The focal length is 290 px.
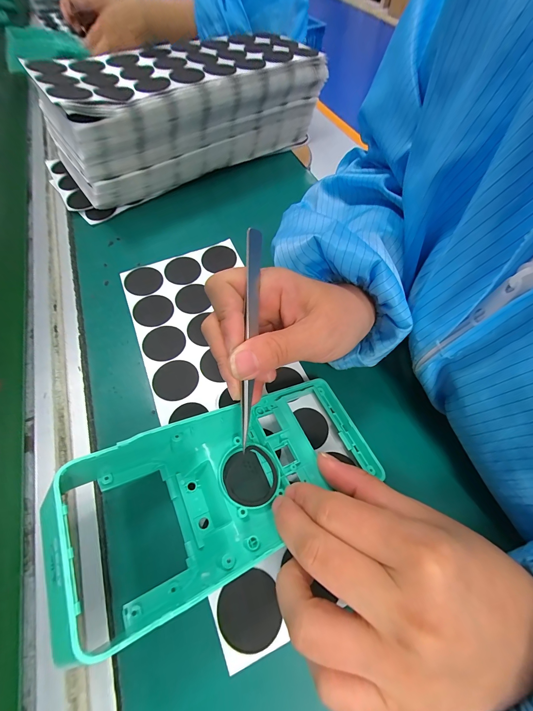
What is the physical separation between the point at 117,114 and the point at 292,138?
23.7 cm

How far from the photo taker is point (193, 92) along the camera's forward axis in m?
0.28

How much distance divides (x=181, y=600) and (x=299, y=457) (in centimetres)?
9.5

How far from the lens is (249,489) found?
17.1 cm

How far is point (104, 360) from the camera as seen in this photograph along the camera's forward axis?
0.23 m

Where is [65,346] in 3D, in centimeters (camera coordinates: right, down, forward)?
(-16.7, -0.8, 23.7)

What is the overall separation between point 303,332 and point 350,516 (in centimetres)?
8.9

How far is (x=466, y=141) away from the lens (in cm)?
14.9

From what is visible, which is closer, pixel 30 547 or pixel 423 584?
pixel 423 584

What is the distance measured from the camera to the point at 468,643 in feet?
0.33

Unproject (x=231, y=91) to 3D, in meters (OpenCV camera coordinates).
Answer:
(-0.037, -0.275, 0.298)

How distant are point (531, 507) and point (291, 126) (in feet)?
1.51

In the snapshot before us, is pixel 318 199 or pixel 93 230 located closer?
pixel 318 199

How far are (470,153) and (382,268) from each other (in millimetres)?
71

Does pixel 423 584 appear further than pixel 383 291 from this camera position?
No

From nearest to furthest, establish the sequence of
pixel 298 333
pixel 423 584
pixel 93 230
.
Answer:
pixel 423 584
pixel 298 333
pixel 93 230

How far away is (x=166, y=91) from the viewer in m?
0.27

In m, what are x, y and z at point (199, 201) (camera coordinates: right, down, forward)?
(-0.079, -0.182, 0.338)

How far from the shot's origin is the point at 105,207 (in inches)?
12.25

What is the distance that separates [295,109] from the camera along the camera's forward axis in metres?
0.36

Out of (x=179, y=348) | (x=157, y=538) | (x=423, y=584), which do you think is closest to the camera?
(x=423, y=584)

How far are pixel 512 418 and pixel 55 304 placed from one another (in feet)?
1.12

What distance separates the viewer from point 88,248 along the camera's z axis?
29.6 centimetres
